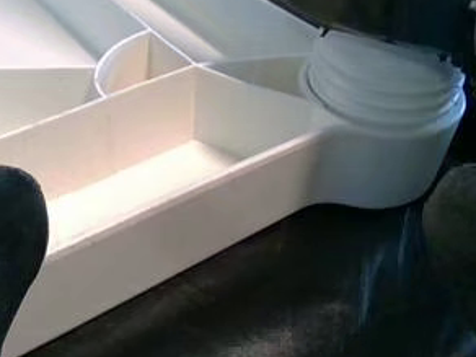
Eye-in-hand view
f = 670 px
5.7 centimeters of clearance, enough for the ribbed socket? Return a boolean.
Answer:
True
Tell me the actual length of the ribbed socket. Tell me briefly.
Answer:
Best guess, 4.7 centimeters.
